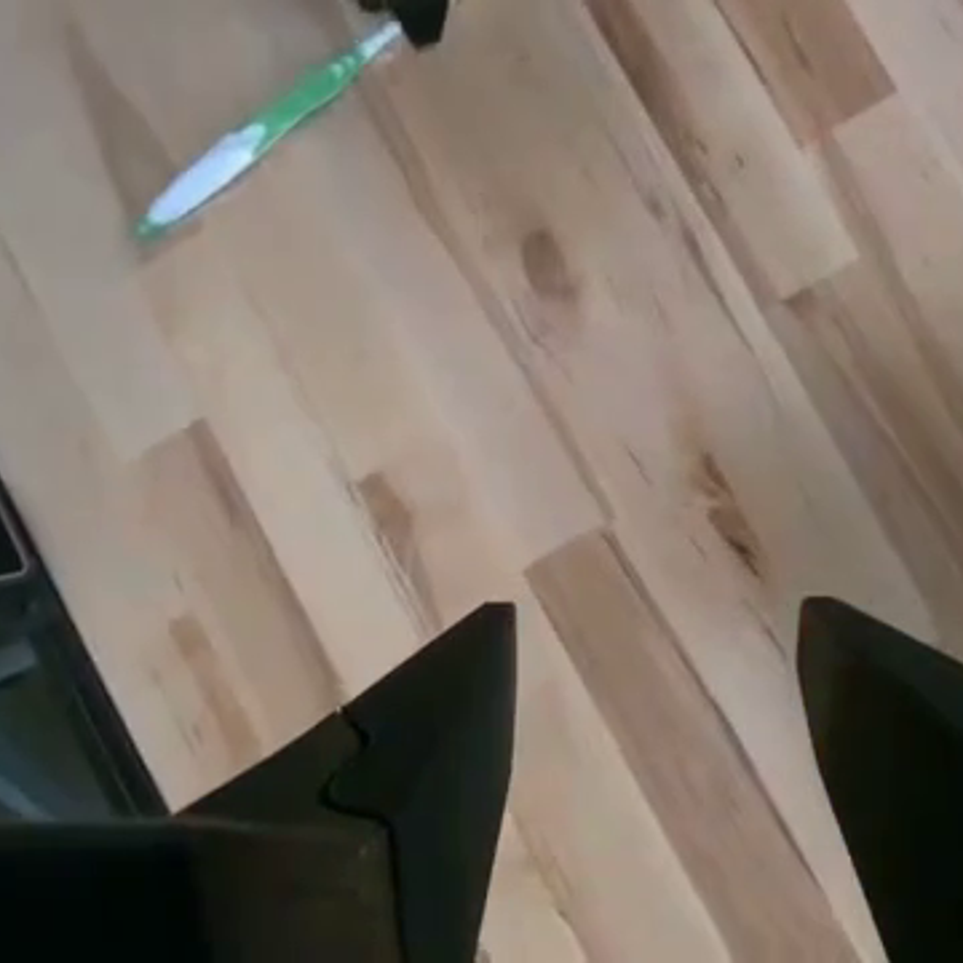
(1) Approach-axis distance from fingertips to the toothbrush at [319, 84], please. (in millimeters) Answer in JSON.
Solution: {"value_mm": 298}
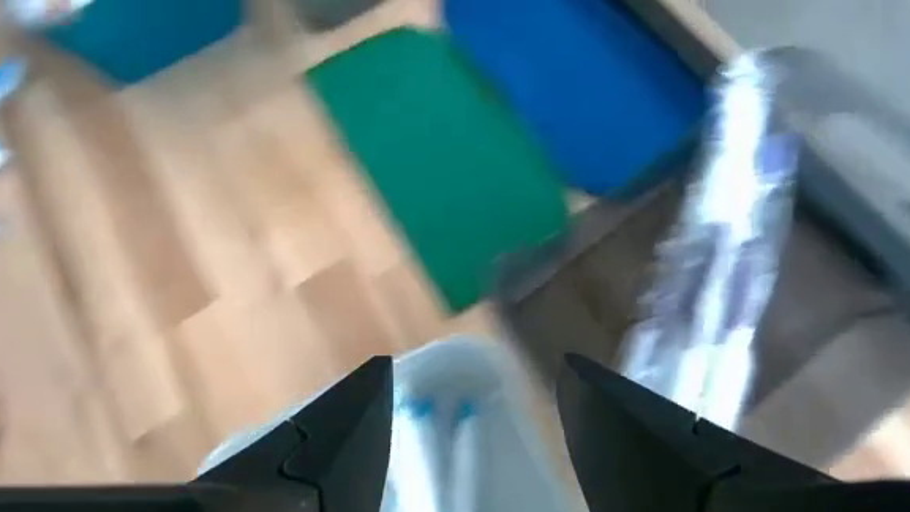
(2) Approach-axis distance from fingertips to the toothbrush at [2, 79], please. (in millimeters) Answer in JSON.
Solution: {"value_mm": 300}
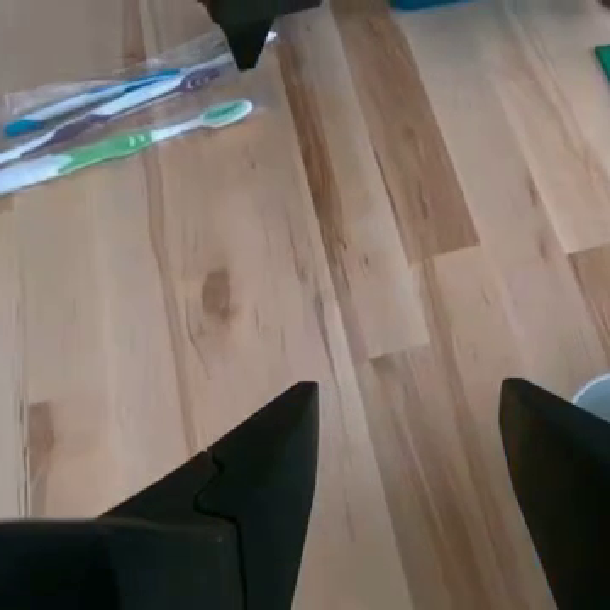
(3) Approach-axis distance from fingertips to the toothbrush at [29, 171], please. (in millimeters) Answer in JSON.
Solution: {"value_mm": 254}
